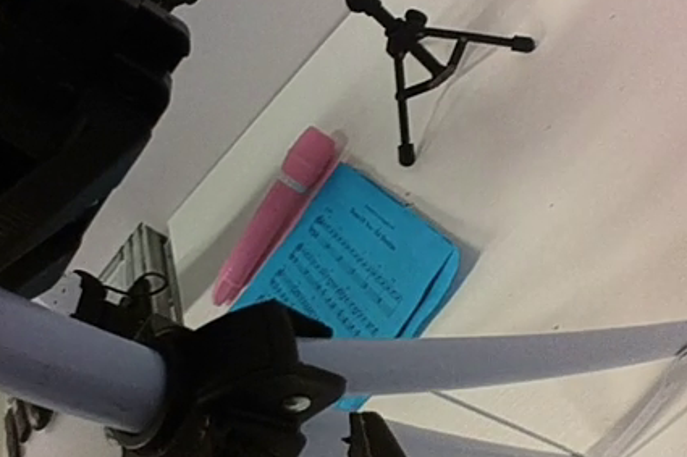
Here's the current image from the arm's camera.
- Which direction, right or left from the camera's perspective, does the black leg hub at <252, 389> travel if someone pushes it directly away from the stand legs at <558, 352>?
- Left
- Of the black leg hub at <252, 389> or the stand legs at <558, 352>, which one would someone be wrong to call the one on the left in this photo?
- The stand legs
